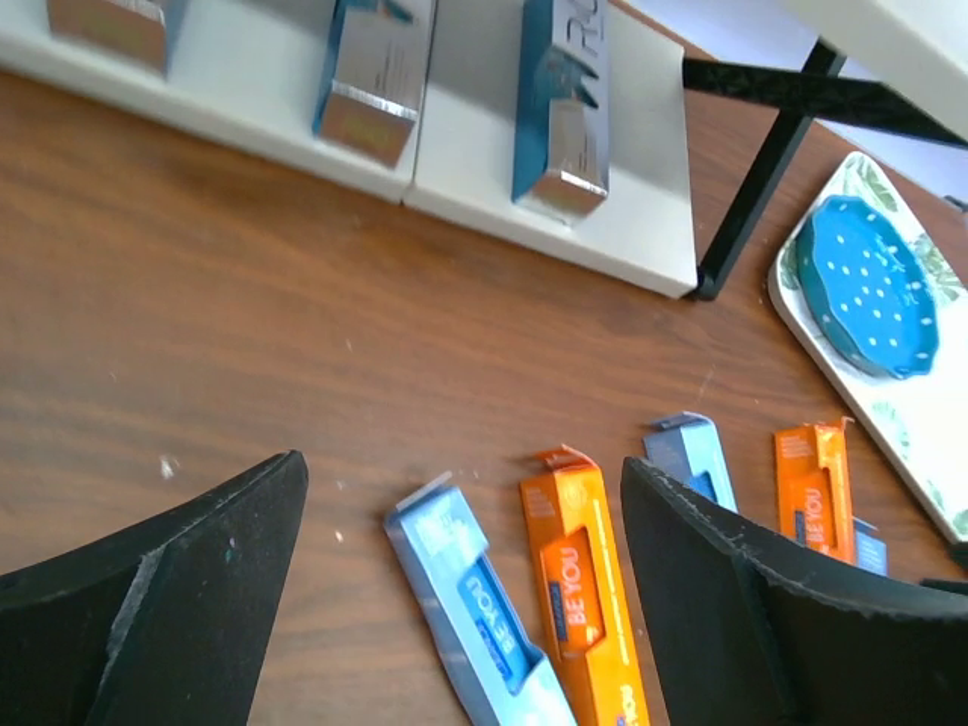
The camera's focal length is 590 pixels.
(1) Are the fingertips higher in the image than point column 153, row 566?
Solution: Yes.
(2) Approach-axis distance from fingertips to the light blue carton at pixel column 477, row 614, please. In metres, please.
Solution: 0.025 metres.
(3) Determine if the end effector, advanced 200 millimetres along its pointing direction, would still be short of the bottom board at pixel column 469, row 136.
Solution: Yes.
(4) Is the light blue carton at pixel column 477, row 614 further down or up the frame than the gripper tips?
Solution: Down.
